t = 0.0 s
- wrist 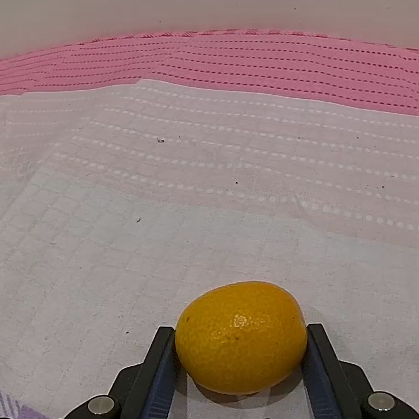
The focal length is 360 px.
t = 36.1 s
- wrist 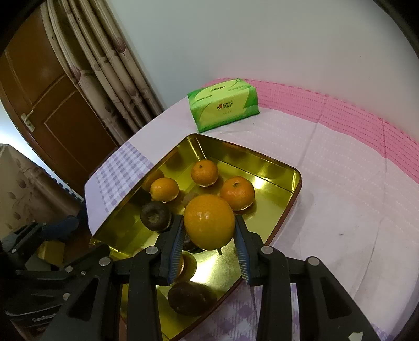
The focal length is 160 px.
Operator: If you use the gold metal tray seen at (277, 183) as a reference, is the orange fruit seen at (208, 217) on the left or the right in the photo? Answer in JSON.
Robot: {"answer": "left"}
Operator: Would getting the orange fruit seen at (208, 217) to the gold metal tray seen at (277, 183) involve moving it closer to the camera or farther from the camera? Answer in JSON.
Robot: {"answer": "farther"}
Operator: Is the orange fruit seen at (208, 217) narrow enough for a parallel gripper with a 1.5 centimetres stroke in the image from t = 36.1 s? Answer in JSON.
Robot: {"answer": false}
